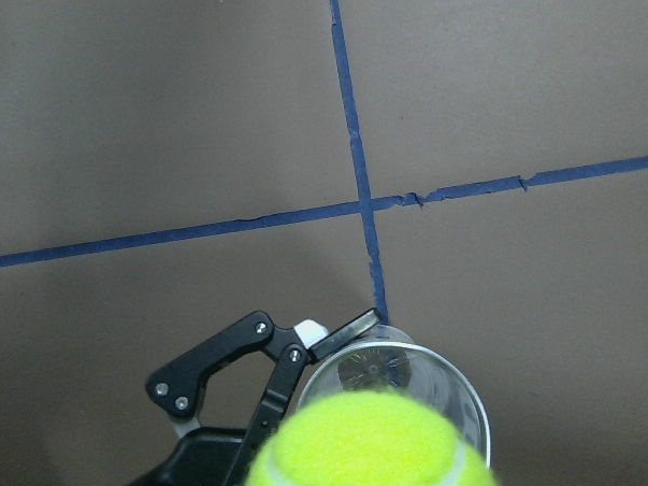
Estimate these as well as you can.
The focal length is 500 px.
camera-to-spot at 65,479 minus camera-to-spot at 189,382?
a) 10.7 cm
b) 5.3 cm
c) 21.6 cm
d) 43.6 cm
c
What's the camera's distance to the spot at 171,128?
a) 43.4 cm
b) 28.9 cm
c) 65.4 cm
a
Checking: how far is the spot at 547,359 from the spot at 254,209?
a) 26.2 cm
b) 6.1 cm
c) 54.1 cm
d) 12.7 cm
a
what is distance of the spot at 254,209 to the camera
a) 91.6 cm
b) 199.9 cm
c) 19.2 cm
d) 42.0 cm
d
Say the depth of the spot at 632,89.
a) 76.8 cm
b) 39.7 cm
b
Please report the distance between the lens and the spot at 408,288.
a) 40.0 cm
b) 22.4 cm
a
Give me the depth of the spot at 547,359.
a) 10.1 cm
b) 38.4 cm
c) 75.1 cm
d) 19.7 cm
b
